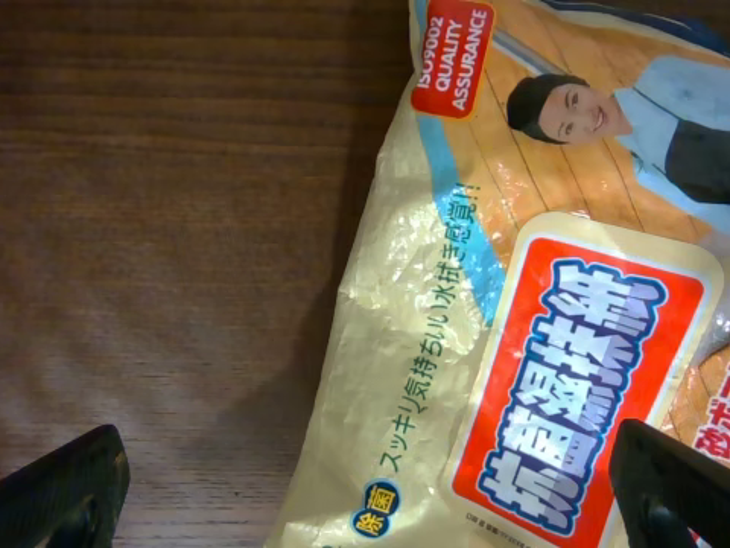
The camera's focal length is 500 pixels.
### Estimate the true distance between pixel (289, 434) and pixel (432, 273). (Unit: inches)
4 inches

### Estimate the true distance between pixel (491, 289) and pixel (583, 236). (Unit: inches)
1 inch

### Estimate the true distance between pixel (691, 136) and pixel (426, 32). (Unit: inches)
3 inches

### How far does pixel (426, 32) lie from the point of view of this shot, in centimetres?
12 centimetres

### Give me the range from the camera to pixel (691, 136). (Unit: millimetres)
117 millimetres

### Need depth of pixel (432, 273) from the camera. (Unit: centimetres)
14 centimetres

